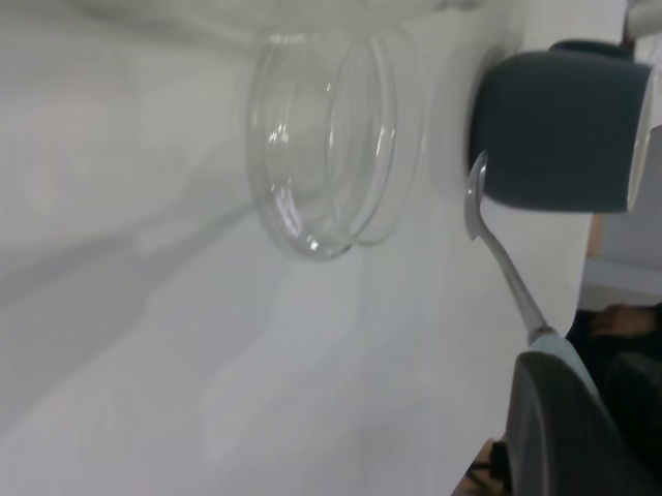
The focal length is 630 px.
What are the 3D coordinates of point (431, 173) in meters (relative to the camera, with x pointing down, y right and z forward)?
(-0.044, 0.050, 0.339)

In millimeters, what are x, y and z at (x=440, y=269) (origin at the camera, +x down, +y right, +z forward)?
(8, 61, 376)

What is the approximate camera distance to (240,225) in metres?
0.206

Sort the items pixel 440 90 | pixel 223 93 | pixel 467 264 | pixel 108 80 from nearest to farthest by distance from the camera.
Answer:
pixel 108 80
pixel 223 93
pixel 440 90
pixel 467 264

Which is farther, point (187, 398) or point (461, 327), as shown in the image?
point (461, 327)

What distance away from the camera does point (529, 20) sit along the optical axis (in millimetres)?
452

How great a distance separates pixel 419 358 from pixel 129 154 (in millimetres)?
248

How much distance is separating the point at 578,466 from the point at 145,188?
0.126 metres

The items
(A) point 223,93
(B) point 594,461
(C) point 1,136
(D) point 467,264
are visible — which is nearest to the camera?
(B) point 594,461

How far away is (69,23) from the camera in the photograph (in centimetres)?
14.3

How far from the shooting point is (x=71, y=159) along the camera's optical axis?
0.487ft

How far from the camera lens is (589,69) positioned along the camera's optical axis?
35.2 cm

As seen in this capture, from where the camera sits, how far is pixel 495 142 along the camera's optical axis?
1.195ft

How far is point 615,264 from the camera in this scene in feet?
5.855

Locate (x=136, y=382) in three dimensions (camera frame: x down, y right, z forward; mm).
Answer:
(36, -56, 177)

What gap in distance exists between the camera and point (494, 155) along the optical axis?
0.366 metres

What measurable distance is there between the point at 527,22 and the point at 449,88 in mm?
149

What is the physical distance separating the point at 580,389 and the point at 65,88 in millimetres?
124

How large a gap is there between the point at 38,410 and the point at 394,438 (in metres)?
0.241

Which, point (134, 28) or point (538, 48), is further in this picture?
point (538, 48)

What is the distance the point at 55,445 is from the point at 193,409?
0.163 feet

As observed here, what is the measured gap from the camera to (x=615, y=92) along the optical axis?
337mm

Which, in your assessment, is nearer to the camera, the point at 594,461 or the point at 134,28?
the point at 594,461
